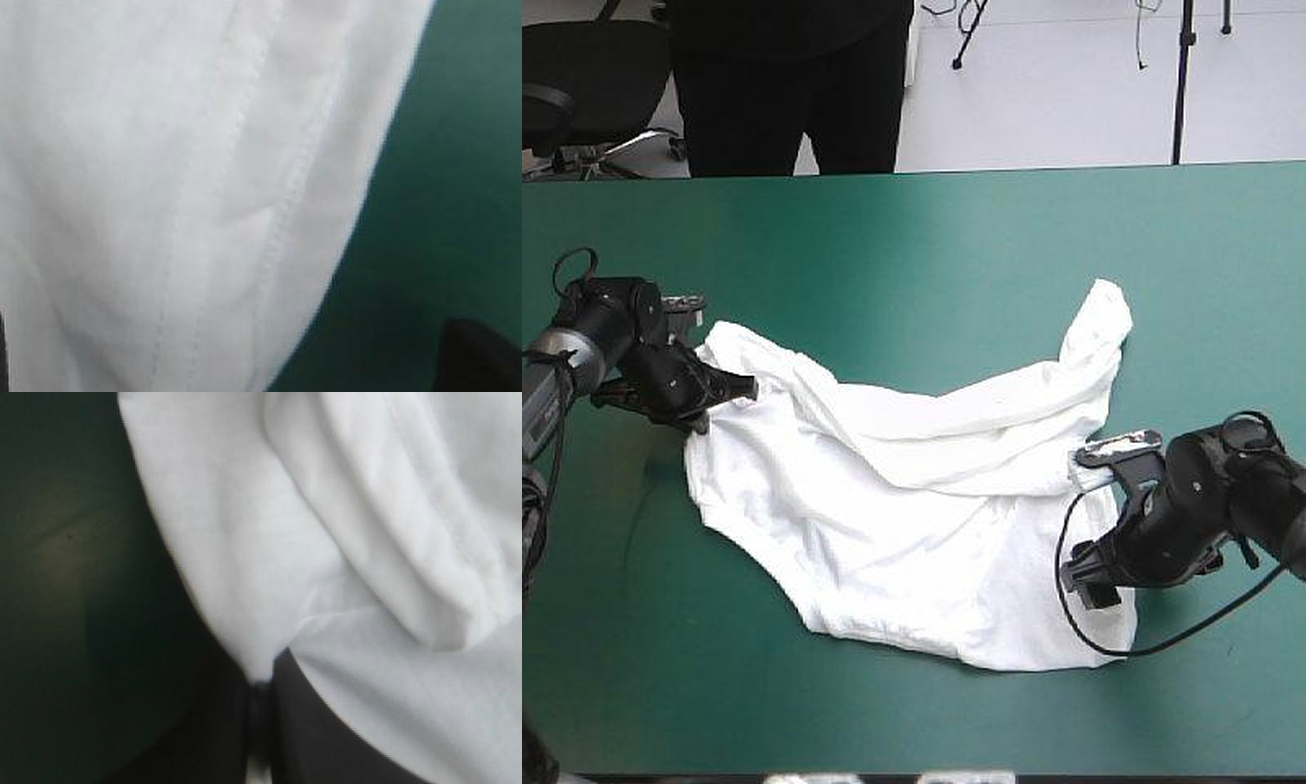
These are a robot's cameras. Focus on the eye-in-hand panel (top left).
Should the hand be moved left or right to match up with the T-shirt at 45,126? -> left
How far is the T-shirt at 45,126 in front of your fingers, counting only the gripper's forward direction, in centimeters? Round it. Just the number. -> 2
